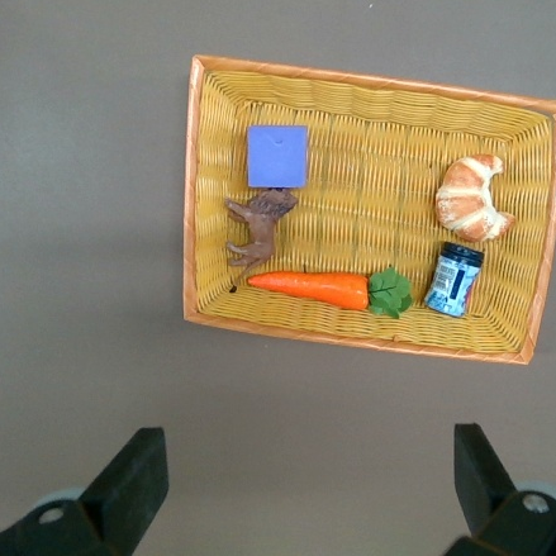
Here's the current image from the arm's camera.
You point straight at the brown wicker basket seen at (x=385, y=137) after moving 6.1 centimetres to the right and 14.7 centimetres up.
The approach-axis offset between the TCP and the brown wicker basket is 42.1 centimetres.
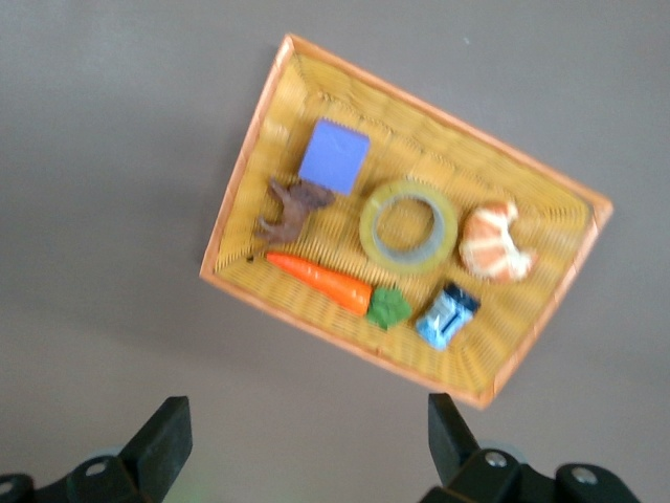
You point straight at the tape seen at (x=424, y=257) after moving 11.9 centimetres to the right and 1.6 centimetres up.
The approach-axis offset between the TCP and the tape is 33.1 centimetres.
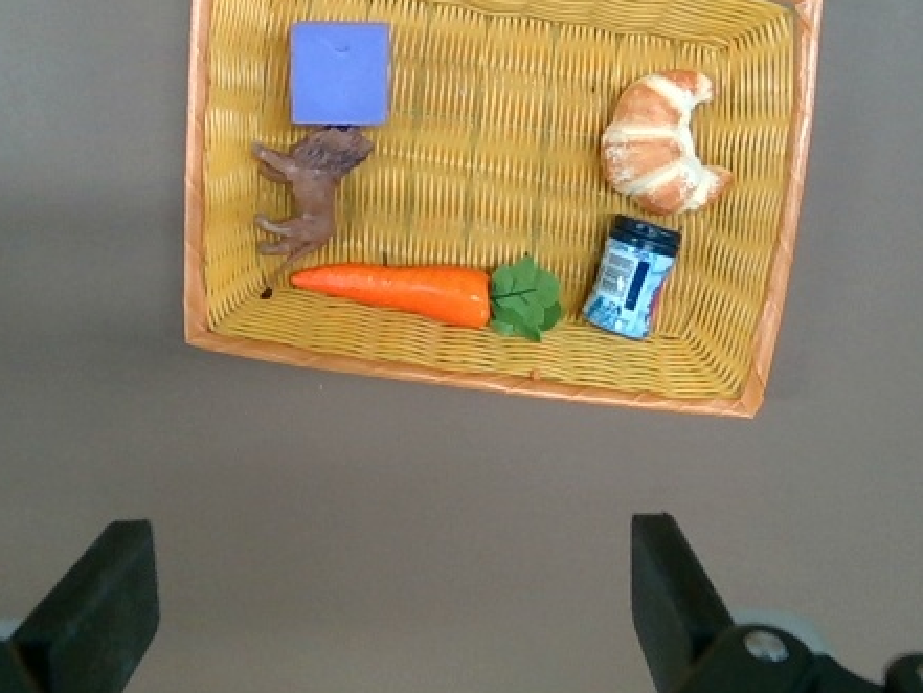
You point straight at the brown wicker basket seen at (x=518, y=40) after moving 6.1 centimetres to the right and 14.6 centimetres up.
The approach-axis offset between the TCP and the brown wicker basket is 42.1 centimetres.
